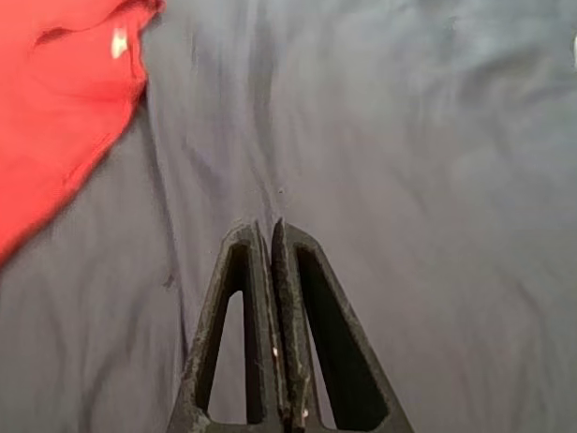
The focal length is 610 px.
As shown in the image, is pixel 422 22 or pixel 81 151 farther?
pixel 422 22

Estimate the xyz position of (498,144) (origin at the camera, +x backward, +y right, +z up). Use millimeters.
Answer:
(-445, 145, 49)

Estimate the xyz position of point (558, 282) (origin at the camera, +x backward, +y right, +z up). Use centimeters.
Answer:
(-35.7, 15.1, -3.8)

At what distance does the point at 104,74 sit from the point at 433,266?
0.292 m

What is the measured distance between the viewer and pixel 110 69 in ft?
1.570

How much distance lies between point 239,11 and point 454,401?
16.31 inches

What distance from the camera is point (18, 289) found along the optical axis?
1.092 feet

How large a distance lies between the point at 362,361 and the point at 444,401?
236 mm

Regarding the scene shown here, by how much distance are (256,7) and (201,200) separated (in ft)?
0.905

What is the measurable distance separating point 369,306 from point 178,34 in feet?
1.053

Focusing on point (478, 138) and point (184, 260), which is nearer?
point (184, 260)

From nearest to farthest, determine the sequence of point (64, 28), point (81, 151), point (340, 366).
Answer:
point (340, 366)
point (81, 151)
point (64, 28)

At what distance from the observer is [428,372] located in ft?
1.033

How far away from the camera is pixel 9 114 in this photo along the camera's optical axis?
42.8 centimetres

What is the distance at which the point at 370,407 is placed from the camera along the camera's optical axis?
8.7 cm

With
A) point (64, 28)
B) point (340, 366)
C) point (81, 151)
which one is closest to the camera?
point (340, 366)

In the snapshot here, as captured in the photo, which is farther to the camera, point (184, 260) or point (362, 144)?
point (362, 144)

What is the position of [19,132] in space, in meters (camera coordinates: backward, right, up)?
(-0.414, -0.191, 0.060)

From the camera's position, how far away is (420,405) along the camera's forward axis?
1.002ft

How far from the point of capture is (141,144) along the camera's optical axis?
426 millimetres

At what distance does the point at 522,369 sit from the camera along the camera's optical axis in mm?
318

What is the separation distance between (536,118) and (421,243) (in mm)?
161

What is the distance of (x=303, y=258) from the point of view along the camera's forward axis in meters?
0.114
